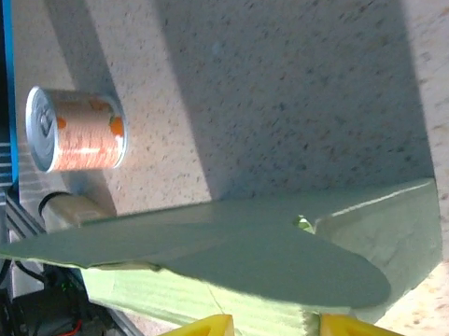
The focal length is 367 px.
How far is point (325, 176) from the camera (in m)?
0.205
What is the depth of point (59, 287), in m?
0.461
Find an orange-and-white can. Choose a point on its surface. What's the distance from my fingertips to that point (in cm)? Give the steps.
Where the fingertips would meet: at (276, 332), depth ≈ 9.3 cm
Orange-and-white can: at (75, 128), depth ≈ 31.0 cm
Forward = object depth - fingertip depth = 31.0 - 9.3 = 21.7 cm
Right of the fingertips ≈ -16.9 cm
Down from the fingertips ≈ -9.3 cm
Distance = sqrt(forward^2 + right^2 + down^2) = sqrt(21.7^2 + (-16.9)^2 + (-9.3)^2) = 29.0 cm
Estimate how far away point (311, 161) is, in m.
0.210
